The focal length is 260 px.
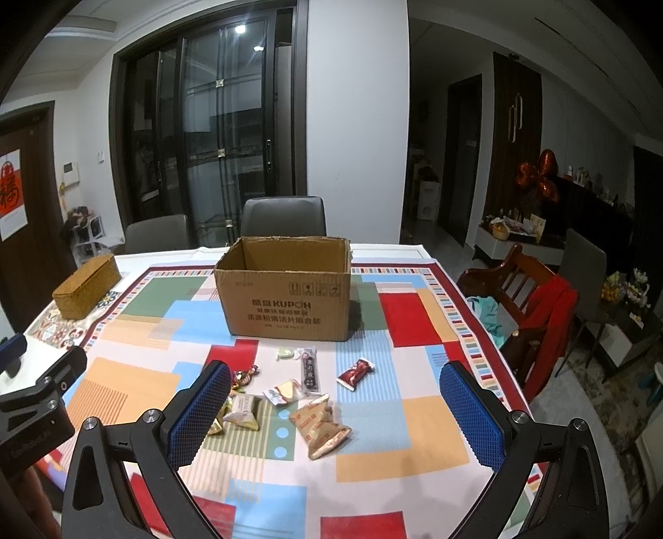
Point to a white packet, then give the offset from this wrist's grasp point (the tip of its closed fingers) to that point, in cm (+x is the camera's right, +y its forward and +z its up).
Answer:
(245,411), offset (-12.7, 18.4, -14.1)

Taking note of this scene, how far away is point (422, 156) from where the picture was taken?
3.405 metres

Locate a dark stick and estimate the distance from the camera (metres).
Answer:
[309, 370], 0.401 metres

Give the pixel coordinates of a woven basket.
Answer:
[87, 286]

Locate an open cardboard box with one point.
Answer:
(286, 299)

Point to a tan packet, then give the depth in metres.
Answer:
[321, 423], 0.293 metres

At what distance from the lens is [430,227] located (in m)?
3.370

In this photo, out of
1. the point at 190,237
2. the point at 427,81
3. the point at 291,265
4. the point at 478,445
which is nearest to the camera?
the point at 478,445

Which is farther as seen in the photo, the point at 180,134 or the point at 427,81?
the point at 427,81

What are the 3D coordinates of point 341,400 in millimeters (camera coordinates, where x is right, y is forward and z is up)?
(10, 366, -177)

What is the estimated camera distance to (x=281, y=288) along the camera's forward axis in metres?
0.410

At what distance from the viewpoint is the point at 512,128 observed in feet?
5.552

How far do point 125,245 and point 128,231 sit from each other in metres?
0.067

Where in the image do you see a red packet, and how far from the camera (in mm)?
(355, 374), 391 mm

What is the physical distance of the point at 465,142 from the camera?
249.9 cm

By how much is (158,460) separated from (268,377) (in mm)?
378

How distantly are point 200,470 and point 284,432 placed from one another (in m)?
0.139

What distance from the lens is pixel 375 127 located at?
1272mm

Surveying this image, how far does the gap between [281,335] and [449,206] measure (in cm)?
339.4

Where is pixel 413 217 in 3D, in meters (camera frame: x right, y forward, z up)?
(1.137, 3.532, 0.988)

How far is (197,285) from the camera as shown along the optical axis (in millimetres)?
645

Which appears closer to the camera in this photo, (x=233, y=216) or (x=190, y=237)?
(x=190, y=237)

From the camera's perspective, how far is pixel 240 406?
12.48 inches
